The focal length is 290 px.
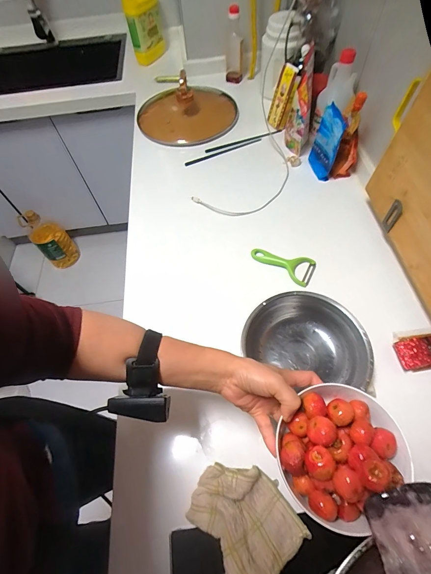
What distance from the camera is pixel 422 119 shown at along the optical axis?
48.5cm

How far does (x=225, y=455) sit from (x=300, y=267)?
0.380 m

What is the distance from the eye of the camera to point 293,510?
406 millimetres

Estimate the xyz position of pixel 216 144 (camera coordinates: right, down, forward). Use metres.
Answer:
(0.002, -0.414, 0.852)

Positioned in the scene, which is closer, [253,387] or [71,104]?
[253,387]

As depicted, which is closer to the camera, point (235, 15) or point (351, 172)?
point (351, 172)

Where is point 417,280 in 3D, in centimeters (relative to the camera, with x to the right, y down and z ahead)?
(36.5, -1.2, 52.9)

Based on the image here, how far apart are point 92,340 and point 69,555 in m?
0.256

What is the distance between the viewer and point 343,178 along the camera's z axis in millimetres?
745

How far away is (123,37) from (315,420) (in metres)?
1.659

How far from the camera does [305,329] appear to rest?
54.4 cm

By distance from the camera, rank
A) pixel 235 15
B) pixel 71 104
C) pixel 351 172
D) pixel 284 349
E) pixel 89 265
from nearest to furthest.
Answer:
pixel 284 349
pixel 351 172
pixel 235 15
pixel 71 104
pixel 89 265

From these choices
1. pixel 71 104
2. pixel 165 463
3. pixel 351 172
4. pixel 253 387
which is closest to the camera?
pixel 253 387

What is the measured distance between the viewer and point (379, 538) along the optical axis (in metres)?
0.240

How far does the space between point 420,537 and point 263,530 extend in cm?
22.4

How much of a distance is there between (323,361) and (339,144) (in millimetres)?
497

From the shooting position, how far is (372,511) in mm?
256

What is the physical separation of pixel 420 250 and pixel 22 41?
5.864 feet

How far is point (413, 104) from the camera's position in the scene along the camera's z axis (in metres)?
0.503

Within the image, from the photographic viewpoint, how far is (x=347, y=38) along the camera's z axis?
778mm

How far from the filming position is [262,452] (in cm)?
44.5

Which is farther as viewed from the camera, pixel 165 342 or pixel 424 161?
pixel 424 161

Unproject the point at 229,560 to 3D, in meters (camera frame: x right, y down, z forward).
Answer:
(0.018, 0.333, 0.356)
